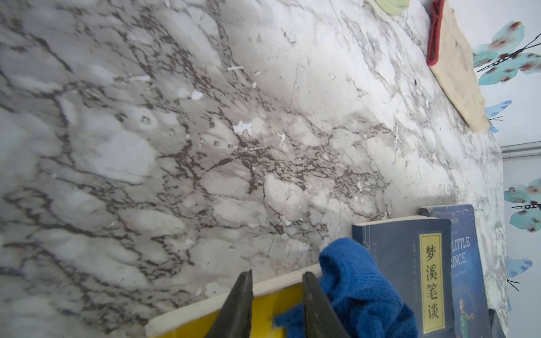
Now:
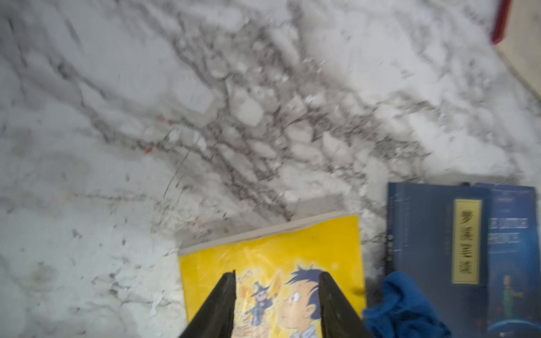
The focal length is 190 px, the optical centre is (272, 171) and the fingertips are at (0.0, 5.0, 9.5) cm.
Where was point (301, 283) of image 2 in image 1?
out of view
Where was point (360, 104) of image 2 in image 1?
[313, 132]
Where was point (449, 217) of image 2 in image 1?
[416, 256]
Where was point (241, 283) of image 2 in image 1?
out of view
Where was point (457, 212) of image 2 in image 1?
[422, 249]
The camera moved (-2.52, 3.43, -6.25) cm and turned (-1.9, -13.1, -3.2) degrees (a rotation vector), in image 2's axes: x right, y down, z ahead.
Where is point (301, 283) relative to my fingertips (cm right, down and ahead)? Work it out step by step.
Same point in image 1: out of view, so can't triangulate
Depth by eye ≈ 15.2 cm
Right of the camera ≈ 2.3 cm
Down from the camera ≈ 8.4 cm
Offset = (right, down, depth) - fingertips = (2.3, 8.4, 15.2) - (0.0, 5.0, 9.5) = (2.3, 3.4, 5.7) cm
Between the fingers? no
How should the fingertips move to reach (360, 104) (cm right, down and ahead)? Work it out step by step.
Same point in image 1: (313, 132)
Lens distortion: small, but non-square pixels can throw off triangulation
Depth by eye ≈ 19.9 cm
Right of the camera ≈ 9.2 cm
Down from the camera ≈ -6.5 cm
Offset = (right, down, depth) - fingertips = (9.2, -6.5, 19.9) - (0.0, 5.0, 9.5) = (9.2, -11.5, 10.4) cm
Between the fingers? no
